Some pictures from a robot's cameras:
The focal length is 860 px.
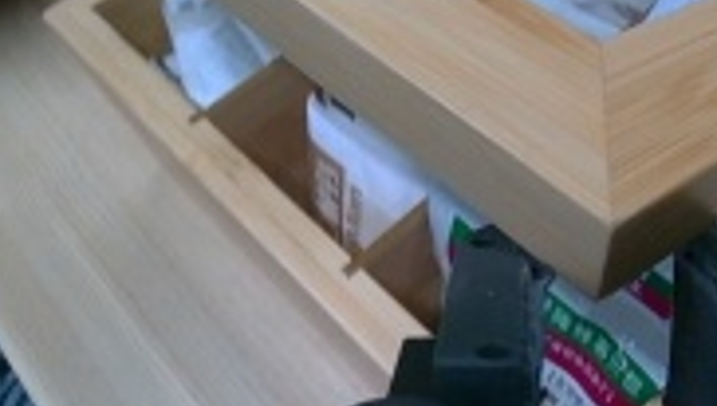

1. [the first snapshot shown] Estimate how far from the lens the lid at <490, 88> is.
95 mm.
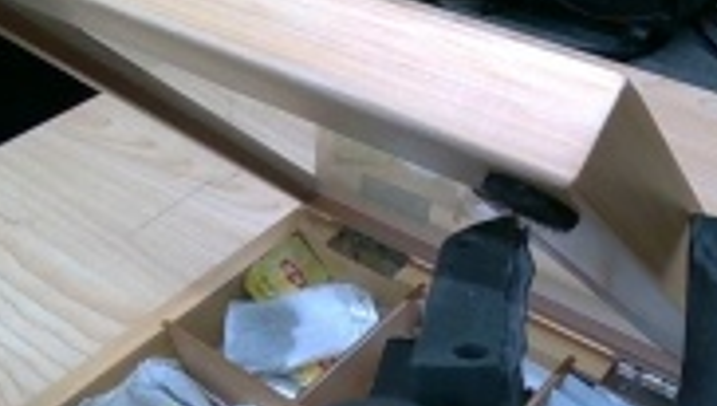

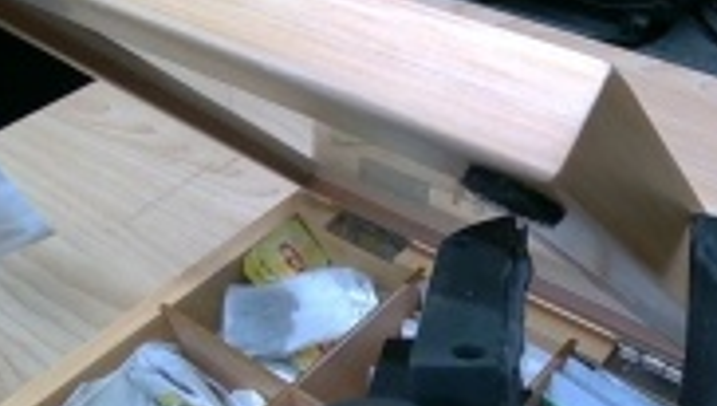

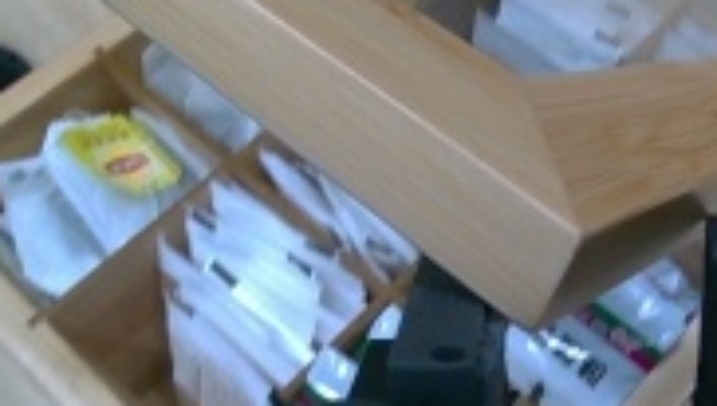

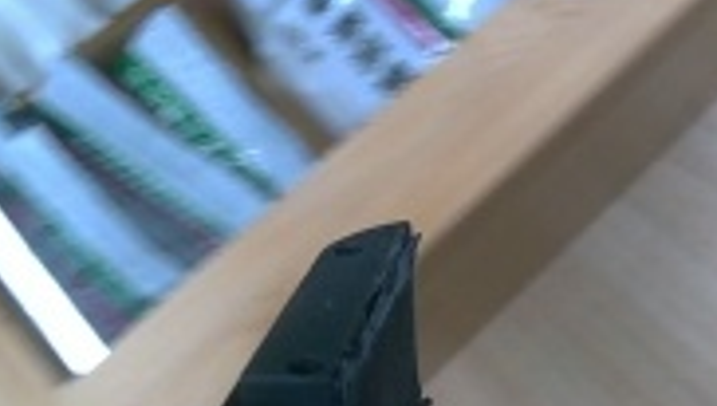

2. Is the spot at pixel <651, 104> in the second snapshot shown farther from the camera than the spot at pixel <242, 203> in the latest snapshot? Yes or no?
Yes.
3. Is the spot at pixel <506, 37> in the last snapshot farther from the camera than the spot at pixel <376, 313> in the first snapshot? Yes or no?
No.
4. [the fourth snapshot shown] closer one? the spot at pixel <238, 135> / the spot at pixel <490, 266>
The spot at pixel <490, 266>.
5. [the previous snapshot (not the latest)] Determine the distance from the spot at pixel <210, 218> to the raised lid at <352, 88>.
174 mm.
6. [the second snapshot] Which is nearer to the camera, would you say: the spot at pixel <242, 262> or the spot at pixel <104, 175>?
The spot at pixel <242, 262>.
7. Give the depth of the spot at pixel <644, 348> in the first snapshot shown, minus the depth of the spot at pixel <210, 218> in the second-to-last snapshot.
-114 mm.
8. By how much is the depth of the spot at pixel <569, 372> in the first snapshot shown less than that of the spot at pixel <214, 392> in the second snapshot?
166 mm.
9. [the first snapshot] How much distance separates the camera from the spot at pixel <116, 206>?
331 mm.
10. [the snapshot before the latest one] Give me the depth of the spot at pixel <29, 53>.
422 mm.
